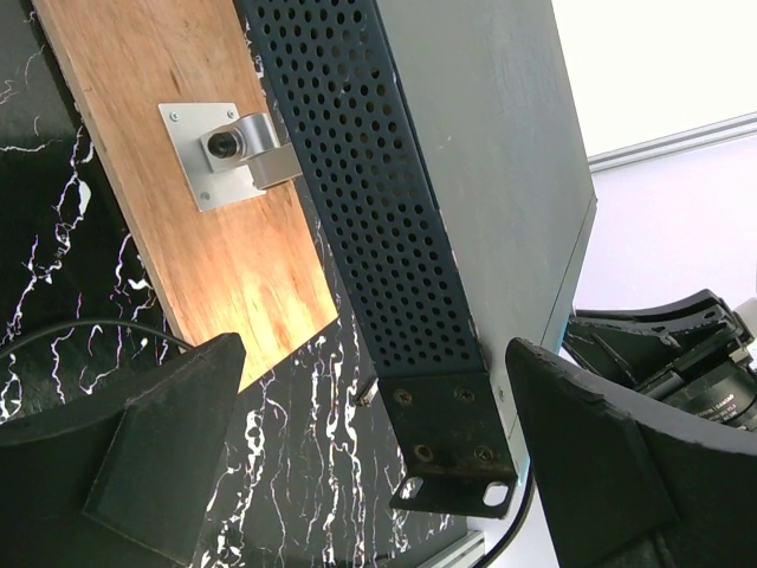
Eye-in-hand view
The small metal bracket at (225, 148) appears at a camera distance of 42.2cm.
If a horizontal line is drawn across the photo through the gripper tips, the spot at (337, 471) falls below it.
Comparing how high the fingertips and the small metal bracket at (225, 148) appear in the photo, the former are lower.
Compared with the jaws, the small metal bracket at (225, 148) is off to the left.
